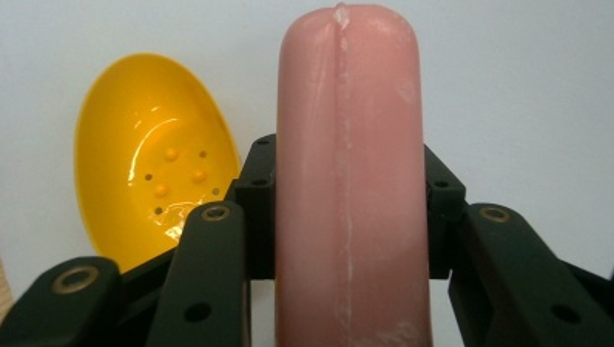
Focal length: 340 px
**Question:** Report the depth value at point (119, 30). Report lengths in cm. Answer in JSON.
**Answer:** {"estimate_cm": 24.3}

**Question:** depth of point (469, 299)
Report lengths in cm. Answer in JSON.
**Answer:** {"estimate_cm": 7.3}

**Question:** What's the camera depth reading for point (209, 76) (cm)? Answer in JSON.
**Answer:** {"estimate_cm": 23.4}

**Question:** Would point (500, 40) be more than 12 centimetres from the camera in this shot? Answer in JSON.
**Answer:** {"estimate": true}

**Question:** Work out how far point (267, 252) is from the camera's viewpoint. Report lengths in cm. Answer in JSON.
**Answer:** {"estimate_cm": 8.3}

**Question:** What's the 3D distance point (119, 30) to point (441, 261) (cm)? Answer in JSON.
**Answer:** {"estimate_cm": 26.5}

